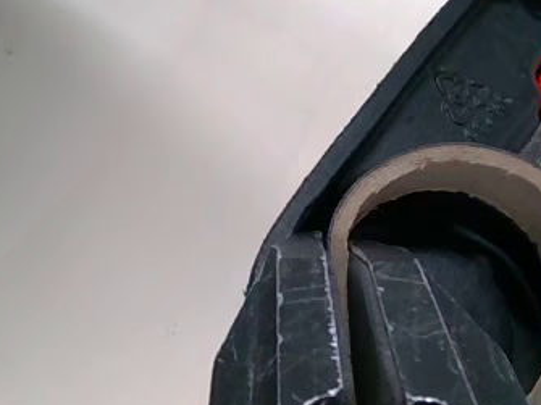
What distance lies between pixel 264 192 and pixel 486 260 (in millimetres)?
47

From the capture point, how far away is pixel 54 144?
139mm

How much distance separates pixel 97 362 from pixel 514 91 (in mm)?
95

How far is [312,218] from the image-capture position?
12.2 centimetres

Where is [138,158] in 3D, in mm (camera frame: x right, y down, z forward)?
(-28, -9, 139)

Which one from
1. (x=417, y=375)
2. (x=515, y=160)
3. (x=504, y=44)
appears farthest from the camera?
(x=504, y=44)

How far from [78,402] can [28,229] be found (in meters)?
0.037

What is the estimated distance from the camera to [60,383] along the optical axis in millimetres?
119

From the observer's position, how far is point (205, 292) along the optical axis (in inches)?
4.98

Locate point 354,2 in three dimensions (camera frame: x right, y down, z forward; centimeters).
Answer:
(2.1, -4.9, 15.8)

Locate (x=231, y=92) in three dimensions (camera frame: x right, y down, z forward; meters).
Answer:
(-0.009, -0.025, 0.146)

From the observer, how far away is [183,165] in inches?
5.44

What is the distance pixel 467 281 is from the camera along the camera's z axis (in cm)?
11.0

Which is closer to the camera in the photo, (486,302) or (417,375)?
(417,375)

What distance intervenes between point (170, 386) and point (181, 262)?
25 millimetres

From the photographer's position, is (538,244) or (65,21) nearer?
(538,244)

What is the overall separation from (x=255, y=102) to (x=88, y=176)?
0.040 m

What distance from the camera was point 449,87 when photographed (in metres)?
0.124

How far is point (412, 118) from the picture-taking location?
0.400 ft

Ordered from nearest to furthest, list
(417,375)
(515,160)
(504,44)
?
(417,375) < (515,160) < (504,44)

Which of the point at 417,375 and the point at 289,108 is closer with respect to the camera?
the point at 417,375

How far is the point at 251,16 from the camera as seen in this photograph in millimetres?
155

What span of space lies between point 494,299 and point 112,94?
0.302 feet
